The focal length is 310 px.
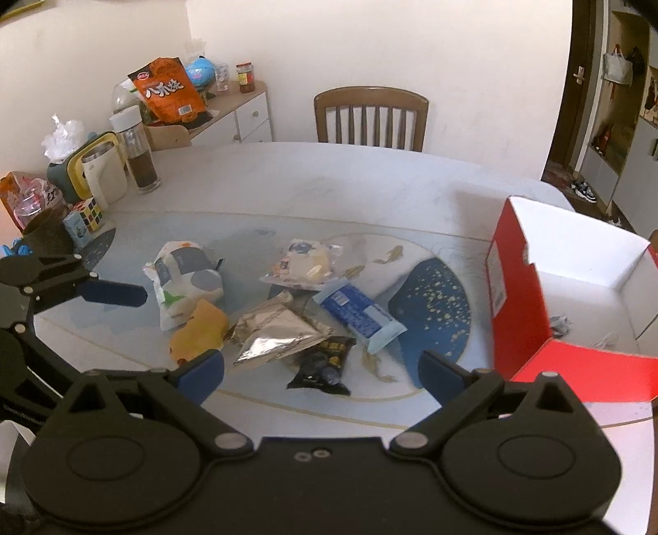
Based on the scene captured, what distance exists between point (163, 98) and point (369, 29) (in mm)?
749

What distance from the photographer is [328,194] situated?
48.4 cm

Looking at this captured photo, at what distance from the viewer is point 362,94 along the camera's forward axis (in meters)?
0.968

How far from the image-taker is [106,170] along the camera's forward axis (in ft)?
1.606

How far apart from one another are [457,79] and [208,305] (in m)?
1.136

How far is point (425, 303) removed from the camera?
0.331 metres

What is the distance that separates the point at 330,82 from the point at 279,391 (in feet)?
3.731

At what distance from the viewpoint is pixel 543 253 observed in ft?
1.125

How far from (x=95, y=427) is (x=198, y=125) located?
2.910 feet

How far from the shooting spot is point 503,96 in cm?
86.1

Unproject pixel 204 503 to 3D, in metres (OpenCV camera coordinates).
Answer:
(-0.021, 0.036, 0.038)

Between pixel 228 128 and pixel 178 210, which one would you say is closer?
pixel 178 210

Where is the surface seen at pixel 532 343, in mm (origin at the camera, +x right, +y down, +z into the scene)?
(159, 48, 202)

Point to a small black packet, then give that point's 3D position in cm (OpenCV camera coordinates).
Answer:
(324,361), at (-0.6, 6.9, 26.4)

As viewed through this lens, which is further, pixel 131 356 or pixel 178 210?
pixel 178 210

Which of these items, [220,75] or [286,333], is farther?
[220,75]

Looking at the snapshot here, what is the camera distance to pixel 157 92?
62.2 centimetres

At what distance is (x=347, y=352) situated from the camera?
28.4 centimetres
